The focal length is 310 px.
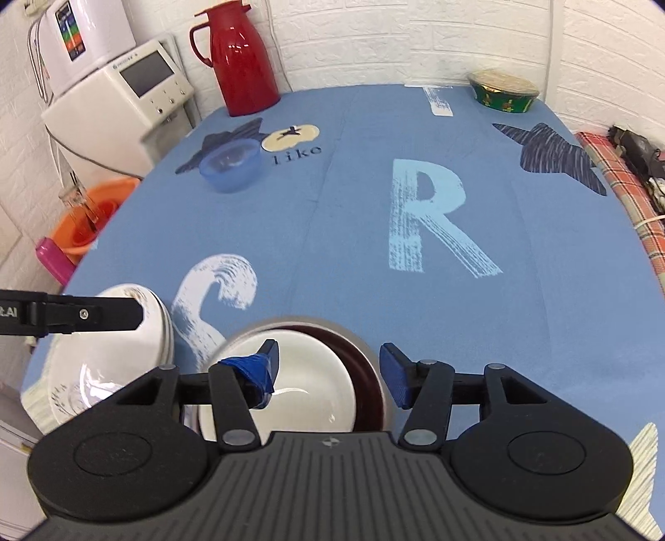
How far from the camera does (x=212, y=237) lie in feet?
1.256

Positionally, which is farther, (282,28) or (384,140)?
(282,28)

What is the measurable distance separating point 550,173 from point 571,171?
2.00 inches

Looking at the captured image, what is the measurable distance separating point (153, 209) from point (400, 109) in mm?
494

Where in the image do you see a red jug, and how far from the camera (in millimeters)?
(239,63), 571 millimeters

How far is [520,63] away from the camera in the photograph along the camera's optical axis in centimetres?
51.4

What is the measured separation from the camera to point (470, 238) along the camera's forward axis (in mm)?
311

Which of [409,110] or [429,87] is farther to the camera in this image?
[429,87]

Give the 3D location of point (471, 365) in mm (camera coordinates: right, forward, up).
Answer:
(115, 229, -77)

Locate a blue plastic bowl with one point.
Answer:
(231,165)

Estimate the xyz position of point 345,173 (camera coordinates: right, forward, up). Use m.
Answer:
(0.019, 0.419, 0.136)

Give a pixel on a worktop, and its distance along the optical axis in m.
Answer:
(353, 217), 0.359 m

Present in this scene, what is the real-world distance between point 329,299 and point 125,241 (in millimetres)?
364

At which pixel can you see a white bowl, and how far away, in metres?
[308, 395], 0.220 metres

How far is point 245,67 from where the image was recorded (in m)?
0.580

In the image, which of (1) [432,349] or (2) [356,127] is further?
(2) [356,127]

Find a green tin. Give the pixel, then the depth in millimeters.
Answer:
(503, 92), 461 millimeters

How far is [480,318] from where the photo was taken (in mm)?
253

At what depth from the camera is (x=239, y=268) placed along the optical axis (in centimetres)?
33.9

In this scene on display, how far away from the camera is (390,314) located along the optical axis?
10.71 inches

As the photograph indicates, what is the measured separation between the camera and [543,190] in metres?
0.341

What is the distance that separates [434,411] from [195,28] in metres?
0.811
